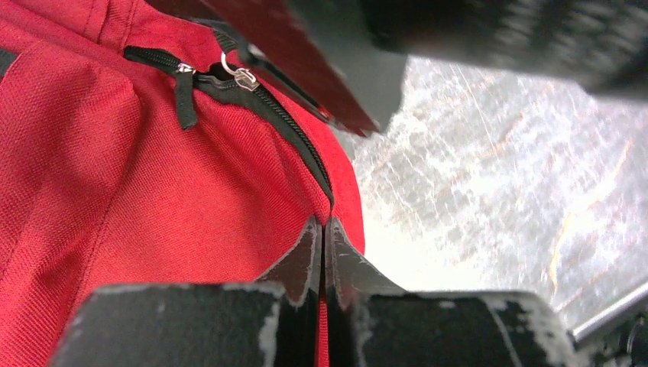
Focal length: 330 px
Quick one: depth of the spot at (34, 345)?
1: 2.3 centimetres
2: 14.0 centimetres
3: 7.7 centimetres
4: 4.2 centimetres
2
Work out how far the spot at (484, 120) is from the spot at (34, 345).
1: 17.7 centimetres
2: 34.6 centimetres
2
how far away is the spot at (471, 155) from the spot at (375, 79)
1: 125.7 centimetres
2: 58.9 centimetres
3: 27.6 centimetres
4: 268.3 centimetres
3
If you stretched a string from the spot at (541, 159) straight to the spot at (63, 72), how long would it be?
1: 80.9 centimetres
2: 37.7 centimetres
2
